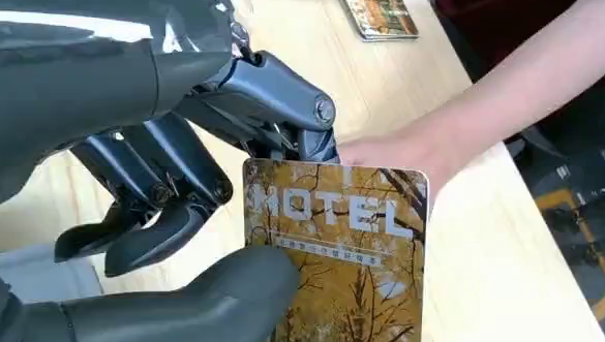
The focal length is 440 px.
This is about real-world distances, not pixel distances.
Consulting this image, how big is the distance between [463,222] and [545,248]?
11.3 cm

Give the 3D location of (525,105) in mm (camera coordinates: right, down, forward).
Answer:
(176, -51, 354)

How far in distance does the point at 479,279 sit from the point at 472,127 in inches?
4.93

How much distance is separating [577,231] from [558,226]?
0.118 m

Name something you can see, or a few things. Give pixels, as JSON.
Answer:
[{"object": "card", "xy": [337, 304]}]

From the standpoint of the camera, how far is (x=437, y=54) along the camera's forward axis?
466 millimetres

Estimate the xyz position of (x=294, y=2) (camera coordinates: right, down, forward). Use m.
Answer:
(-0.007, -0.138, 0.373)

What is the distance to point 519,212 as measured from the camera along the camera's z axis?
1.412 ft

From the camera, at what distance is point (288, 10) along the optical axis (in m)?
0.365

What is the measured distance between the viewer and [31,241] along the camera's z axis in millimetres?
189

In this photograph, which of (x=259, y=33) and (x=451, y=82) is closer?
(x=259, y=33)

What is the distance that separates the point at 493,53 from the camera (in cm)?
60.0

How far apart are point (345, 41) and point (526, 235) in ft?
0.818

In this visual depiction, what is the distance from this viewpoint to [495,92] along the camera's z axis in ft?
1.147

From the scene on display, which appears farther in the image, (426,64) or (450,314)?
(426,64)

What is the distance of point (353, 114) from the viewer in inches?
14.11

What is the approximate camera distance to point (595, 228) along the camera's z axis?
6.836 feet
